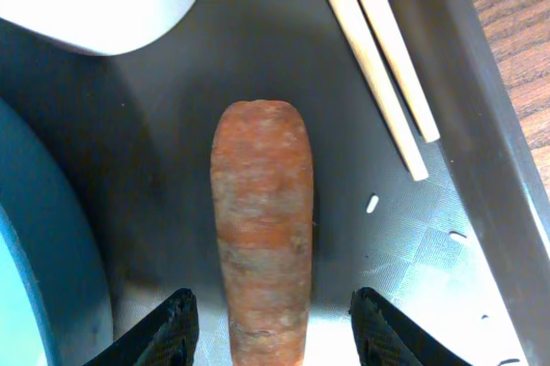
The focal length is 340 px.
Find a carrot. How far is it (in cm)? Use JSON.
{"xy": [260, 153], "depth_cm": 8.8}
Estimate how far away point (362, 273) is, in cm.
10.6
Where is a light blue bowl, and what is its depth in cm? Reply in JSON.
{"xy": [48, 291], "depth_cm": 7.1}
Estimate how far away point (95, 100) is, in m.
0.108
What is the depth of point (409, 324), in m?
0.070
